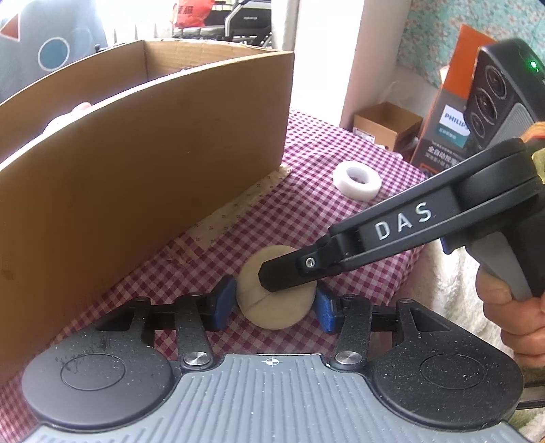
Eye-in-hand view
**Question:** The spot at pixel column 274, row 351 and the spot at pixel column 70, row 244: which one is nearer to the camera?
**Answer:** the spot at pixel column 70, row 244

**Question:** how far the spot at pixel column 141, row 78 from the spot at pixel column 274, row 351
Use centimeters.
**Answer:** 40.5 centimeters

**Question:** Given the spot at pixel column 381, row 23 and the spot at pixel column 209, row 111, return the one closer to the camera.
**Answer:** the spot at pixel column 209, row 111

